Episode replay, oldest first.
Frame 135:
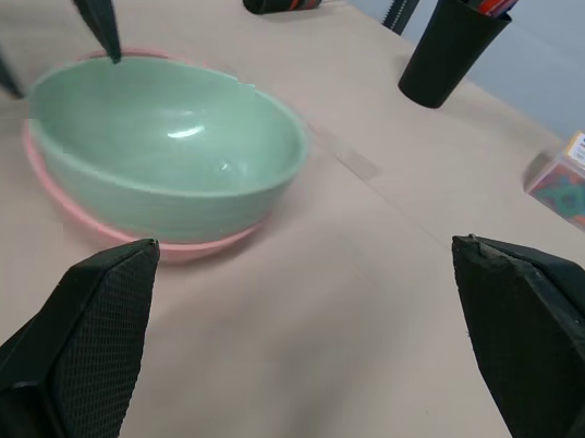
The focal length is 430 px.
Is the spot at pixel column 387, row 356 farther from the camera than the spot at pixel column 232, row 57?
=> No
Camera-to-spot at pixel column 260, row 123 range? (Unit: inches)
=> Approximately 11.3 in
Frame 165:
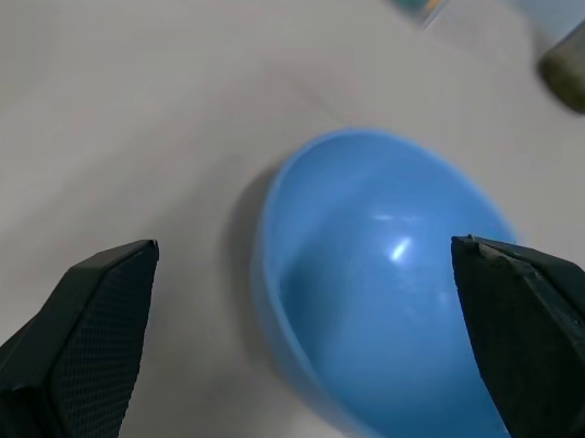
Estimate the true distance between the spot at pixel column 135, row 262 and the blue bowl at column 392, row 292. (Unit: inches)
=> Approximately 6.6 in
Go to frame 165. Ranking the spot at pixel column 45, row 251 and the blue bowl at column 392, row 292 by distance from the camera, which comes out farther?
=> The blue bowl at column 392, row 292
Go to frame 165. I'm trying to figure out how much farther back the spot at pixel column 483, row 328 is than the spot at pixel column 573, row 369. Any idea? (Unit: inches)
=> Approximately 1.0 in
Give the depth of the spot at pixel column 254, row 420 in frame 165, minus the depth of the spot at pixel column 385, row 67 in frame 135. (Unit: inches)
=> -16.2 in
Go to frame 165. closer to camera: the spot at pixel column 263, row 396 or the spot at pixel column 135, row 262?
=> The spot at pixel column 135, row 262
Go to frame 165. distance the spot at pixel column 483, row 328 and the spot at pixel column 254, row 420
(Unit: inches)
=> Approximately 4.4 in
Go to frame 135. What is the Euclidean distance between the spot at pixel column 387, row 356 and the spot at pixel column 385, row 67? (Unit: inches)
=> Approximately 17.3 in
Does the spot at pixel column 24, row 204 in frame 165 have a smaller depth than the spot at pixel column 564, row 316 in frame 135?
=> No
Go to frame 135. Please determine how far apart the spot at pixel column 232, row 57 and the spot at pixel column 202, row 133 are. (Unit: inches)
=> Approximately 7.4 in
